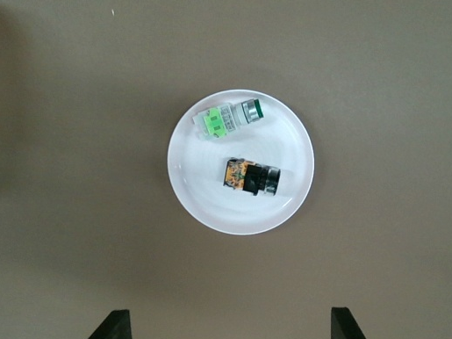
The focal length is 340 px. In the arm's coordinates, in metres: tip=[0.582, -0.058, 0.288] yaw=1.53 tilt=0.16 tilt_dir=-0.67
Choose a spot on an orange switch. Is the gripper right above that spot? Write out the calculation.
Orange switch: pixel (251, 176)
Spot straight below the gripper: (261, 188)
Error right in the picture ≈ -0.013 m
Error up in the picture ≈ 0.014 m
Picture right, in the arm's axes = (cos(yaw), sin(yaw)) = (cos(1.53), sin(1.53)) = (0.041, 0.999)
Picture up, in the arm's axes = (-sin(yaw), cos(yaw)) = (-0.999, 0.041)
Move = error right × picture right + error up × picture up = -0.013 × (0.041, 0.999) + 0.014 × (-0.999, 0.041) = (-0.015, -0.012) m
New position = tip + move = (0.582, -0.058) + (-0.015, -0.012) = (0.567, -0.070) m
Distance to move = √((-0.015)² + (-0.012)²) = 0.019 m
Lined up (within 0.02 m)? 0.019 < 0.02, so yes
